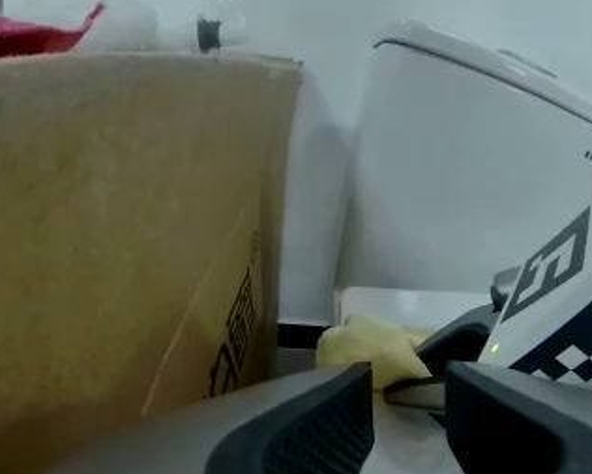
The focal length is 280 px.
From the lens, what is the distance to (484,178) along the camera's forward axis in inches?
10.77

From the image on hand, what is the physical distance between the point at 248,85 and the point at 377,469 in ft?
0.978

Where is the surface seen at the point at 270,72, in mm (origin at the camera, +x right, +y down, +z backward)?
(-31, -150, -251)

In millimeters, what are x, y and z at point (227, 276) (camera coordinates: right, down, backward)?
(-57, 32, -250)

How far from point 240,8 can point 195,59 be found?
409mm

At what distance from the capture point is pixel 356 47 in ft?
1.342

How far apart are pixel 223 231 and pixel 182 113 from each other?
0.111 metres

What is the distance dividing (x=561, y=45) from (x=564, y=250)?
580 millimetres

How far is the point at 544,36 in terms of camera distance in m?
0.316

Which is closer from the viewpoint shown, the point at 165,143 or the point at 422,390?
the point at 165,143

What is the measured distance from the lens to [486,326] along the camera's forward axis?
0.161 metres

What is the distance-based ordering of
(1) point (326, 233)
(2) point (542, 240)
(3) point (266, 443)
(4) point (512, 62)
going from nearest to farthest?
(3) point (266, 443)
(4) point (512, 62)
(2) point (542, 240)
(1) point (326, 233)

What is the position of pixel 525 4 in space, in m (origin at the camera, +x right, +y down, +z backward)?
(0.365, -0.433, -0.300)

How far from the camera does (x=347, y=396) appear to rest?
87mm

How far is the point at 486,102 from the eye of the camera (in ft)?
0.754

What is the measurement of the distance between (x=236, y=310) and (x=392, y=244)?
0.629 ft

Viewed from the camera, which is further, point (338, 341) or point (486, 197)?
point (486, 197)

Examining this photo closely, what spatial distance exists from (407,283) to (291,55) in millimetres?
405

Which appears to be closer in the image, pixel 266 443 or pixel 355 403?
pixel 266 443

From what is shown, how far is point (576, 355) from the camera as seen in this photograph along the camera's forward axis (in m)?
0.062

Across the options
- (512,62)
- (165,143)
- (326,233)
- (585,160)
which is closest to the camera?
(165,143)

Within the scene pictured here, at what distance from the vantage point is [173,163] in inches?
5.10

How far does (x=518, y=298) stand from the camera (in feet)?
0.331
